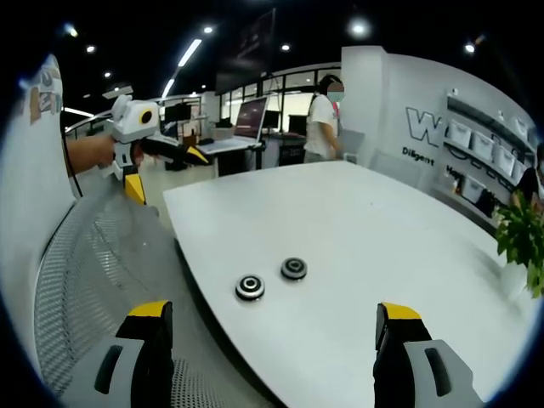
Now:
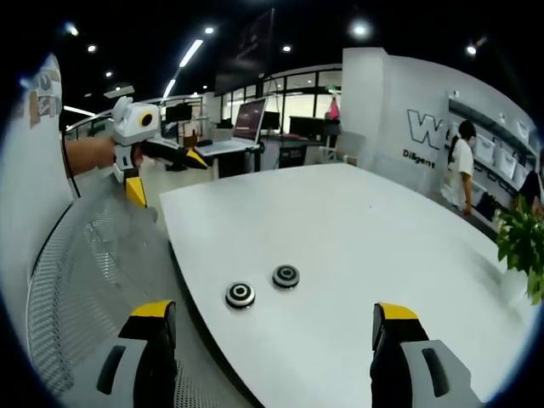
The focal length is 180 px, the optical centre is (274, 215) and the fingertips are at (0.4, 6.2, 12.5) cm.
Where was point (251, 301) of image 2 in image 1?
[260, 293]
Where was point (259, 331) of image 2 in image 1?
[268, 325]
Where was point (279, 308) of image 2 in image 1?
[287, 302]
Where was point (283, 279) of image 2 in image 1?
[291, 271]
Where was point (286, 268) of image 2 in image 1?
[293, 260]
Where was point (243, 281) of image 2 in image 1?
[253, 274]
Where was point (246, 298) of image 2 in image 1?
[255, 290]
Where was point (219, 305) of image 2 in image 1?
[229, 297]
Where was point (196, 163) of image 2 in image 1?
[198, 160]
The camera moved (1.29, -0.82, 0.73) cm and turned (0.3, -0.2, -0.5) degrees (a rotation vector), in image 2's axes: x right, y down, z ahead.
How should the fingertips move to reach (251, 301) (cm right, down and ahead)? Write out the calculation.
In image 1: (260, 293)
Lens distortion: small
Without the rotation = (260, 293) rotated by (-0.3, 0.2, 0.5) degrees = (260, 294)
Shift in x = 260 - 251 = 9 px, too small to triangulate
Depth ~ 22.7 cm
Right of the camera ~ -3.2 cm
Down from the camera ~ 11.8 cm
Offset = (right, down, depth) - fingertips = (-3.2, 11.8, 22.7) - (0.4, 6.2, 12.5) = (-3.6, 5.6, 10.2) cm
Between the fingers? no
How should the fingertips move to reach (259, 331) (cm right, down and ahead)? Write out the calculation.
In image 1: (268, 325)
Lens distortion: too large to triangulate
Depth ~ 20.1 cm
Right of the camera ~ -1.9 cm
Down from the camera ~ 15.2 cm
Offset = (right, down, depth) - fingertips = (-1.9, 15.2, 20.1) - (0.4, 6.2, 12.5) = (-2.3, 9.0, 7.6) cm
Between the fingers? no
